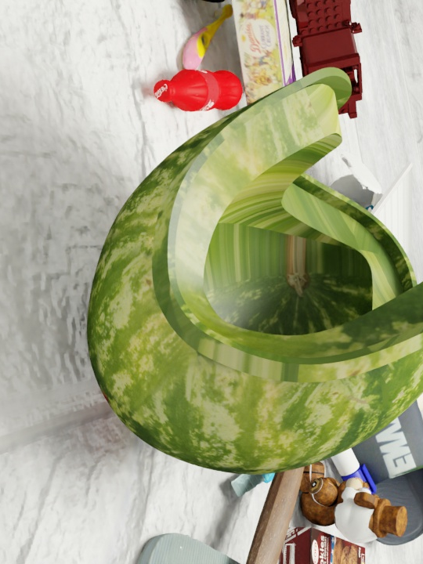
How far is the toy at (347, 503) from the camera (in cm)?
70.8
